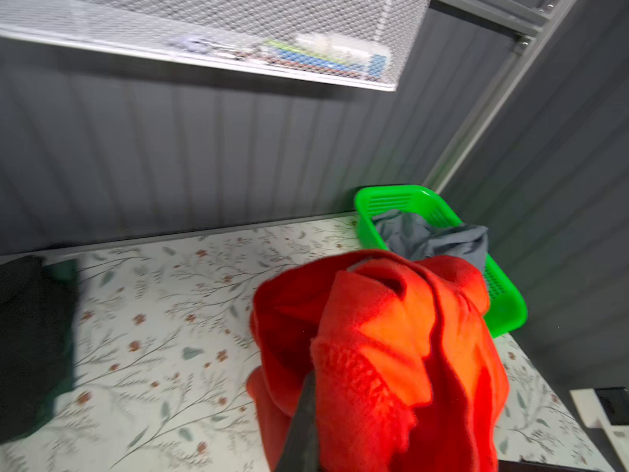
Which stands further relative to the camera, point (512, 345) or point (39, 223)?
point (512, 345)

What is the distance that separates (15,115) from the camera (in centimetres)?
33.5

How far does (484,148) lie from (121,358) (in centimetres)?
83.4

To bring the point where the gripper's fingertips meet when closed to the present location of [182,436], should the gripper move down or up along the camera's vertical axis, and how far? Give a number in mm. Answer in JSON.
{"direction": "down", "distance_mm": 197}

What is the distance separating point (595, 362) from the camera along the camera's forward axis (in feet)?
1.649

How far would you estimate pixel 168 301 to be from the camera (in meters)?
0.457

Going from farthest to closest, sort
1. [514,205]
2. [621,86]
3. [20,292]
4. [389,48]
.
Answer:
[514,205] → [621,86] → [20,292] → [389,48]

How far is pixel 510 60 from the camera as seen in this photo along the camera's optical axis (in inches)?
21.42

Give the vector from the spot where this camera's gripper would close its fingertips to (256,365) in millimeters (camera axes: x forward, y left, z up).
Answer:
(336, 95, -144)

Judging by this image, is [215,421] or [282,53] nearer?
[282,53]

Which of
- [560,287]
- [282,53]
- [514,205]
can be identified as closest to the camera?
[282,53]

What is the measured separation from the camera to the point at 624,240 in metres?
0.448

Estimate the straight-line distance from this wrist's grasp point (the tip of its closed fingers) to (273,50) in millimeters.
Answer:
314

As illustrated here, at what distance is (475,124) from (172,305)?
0.757 meters

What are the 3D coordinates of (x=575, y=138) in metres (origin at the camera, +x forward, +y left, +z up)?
(0.487, -0.496, 0.173)

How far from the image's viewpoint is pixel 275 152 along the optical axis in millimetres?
511

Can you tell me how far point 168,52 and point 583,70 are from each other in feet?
2.208

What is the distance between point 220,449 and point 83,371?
0.214 m

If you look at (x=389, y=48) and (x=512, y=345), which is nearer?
(x=389, y=48)

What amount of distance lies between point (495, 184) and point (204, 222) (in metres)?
0.686

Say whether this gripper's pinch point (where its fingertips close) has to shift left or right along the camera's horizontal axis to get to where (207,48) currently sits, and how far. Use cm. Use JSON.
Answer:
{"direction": "left", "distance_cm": 10.3}

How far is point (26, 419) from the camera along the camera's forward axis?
1.021ft

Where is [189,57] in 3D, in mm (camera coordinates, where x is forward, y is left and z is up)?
(244, 113, 152)

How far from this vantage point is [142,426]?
35.1cm

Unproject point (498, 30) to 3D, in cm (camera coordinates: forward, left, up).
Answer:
(49.3, -35.0, 36.6)

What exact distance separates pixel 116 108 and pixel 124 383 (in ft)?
1.158

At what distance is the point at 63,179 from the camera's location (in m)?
0.408
